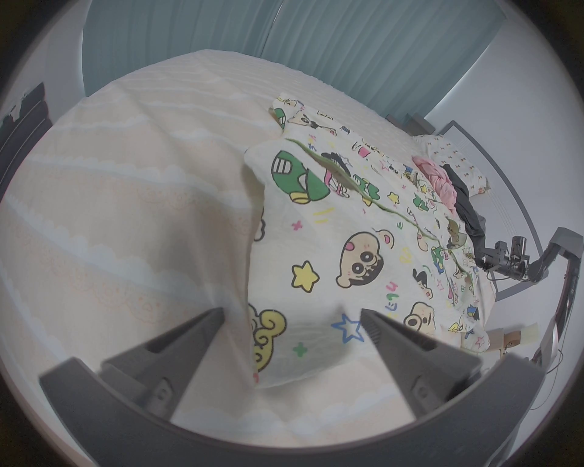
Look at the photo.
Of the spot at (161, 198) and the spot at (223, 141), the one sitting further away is the spot at (223, 141).
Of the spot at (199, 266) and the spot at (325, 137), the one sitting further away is the spot at (325, 137).
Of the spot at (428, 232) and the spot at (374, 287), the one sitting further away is the spot at (428, 232).
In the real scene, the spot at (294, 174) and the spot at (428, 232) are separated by 28.0cm, point to point.
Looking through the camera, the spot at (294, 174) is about 12.2cm away.
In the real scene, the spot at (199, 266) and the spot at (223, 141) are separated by 13.5cm, point to point.
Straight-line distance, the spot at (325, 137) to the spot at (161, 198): 25.1cm.
